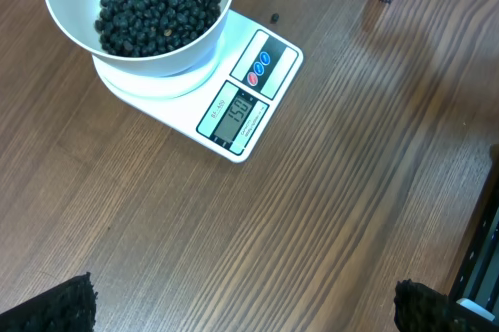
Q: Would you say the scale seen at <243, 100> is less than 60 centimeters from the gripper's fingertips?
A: yes
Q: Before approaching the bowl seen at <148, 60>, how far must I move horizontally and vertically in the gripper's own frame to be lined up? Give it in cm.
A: Move the gripper 8.6 centimeters left and 4.4 centimeters up.
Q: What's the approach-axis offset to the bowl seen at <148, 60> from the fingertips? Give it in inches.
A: 8.4 inches along the approach axis.
